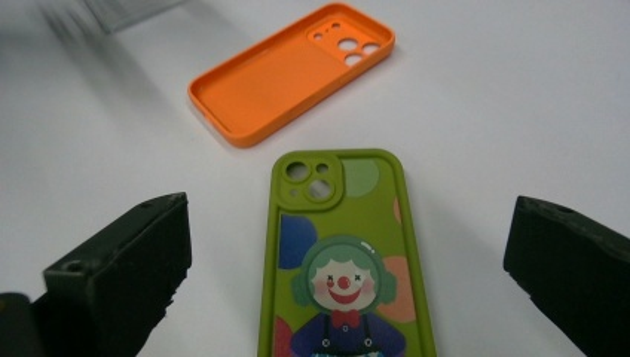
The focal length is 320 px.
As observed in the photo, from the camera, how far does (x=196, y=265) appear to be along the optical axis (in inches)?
6.75

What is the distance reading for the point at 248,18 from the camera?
29.3cm

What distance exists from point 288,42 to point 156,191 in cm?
15.8

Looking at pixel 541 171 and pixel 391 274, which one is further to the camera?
pixel 541 171

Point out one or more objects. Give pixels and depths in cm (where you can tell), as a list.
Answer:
- clear plastic tray (127, 12)
- clown (342, 261): 15.8 cm

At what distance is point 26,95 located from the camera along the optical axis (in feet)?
0.83

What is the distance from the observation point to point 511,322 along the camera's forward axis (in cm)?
14.8

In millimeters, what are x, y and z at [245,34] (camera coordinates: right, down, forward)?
(-60, -125, 280)

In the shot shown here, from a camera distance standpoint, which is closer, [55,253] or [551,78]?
[55,253]

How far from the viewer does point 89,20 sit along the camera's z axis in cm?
30.4

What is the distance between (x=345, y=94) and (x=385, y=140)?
0.164 ft

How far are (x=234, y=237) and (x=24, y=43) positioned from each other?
287mm

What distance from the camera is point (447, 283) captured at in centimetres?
15.9

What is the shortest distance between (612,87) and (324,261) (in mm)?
239

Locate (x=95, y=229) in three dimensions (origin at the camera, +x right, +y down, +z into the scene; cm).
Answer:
(-12.7, 3.0, 18.6)

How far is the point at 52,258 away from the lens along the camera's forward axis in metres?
0.18

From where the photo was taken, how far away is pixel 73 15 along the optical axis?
30.9 centimetres
